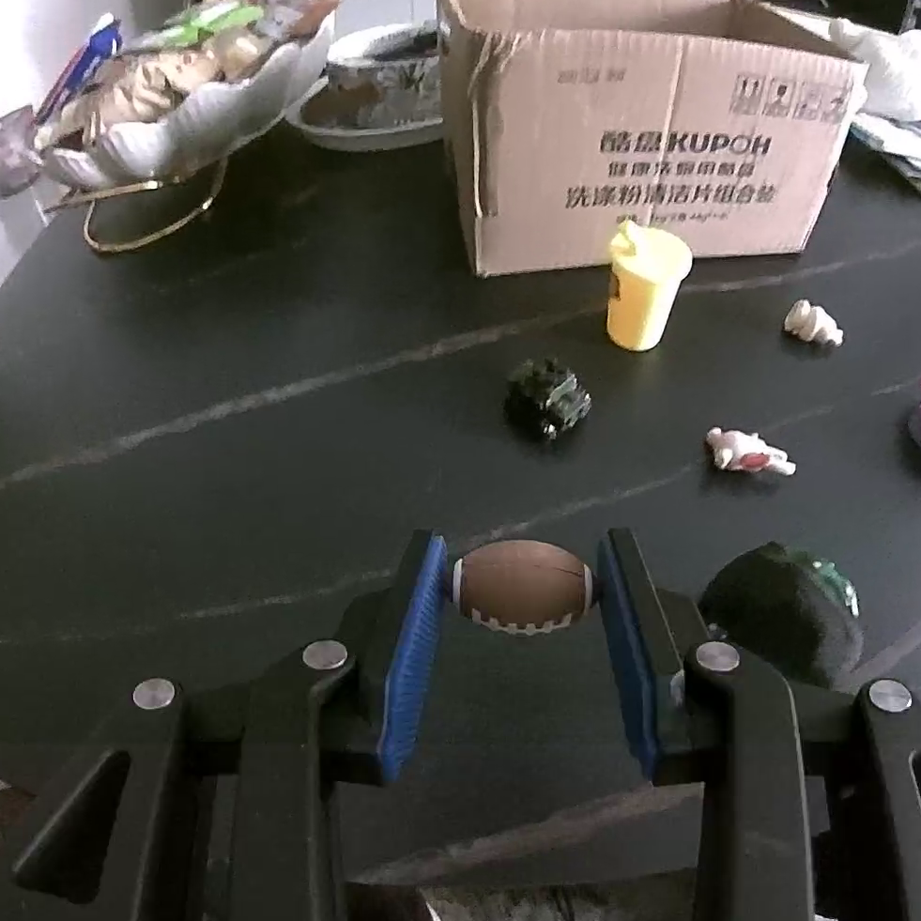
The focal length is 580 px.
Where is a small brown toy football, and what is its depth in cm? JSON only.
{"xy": [505, 586], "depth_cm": 10.9}
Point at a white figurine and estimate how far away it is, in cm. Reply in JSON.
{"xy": [807, 318], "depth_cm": 30.5}
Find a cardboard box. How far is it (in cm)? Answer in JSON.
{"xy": [599, 102], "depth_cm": 25.7}
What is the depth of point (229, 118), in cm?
31.9
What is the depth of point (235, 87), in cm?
30.1
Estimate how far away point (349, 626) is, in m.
0.089
